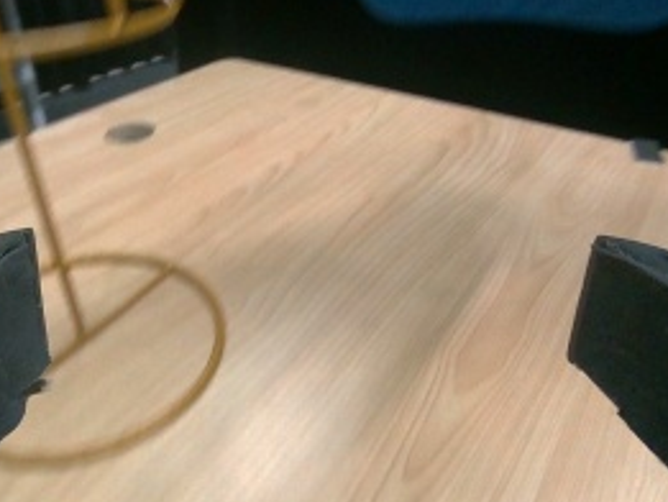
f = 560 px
Is the distance from the camera to the spot at pixel (x=551, y=183) greater than the distance to the spot at pixel (x=254, y=262)? Return a boolean.
true
What's the depth of the spot at pixel (x=497, y=462) in this frame in metres?
The estimated depth of the spot at pixel (x=497, y=462) from the camera is 0.258 m.
Depth of the spot at pixel (x=52, y=303) from the viewer in metres?
The z-distance from the camera to the spot at pixel (x=52, y=303) is 0.324 m.
By what amount is the spot at pixel (x=305, y=21) deeper than the spot at pixel (x=541, y=272) in metres?
Depth-wise, the spot at pixel (x=305, y=21) exceeds the spot at pixel (x=541, y=272) by 1.123 m.
Find the distance between the spot at pixel (x=308, y=318) and the camera. Measure in metres.
Along the camera's viewing axis, the spot at pixel (x=308, y=318) is 0.326 m out.
What's the distance between the spot at pixel (x=551, y=183) and the spot at pixel (x=305, y=21) in metres?
Taking depth into account, the spot at pixel (x=551, y=183) and the spot at pixel (x=305, y=21) are 1.196 m apart.
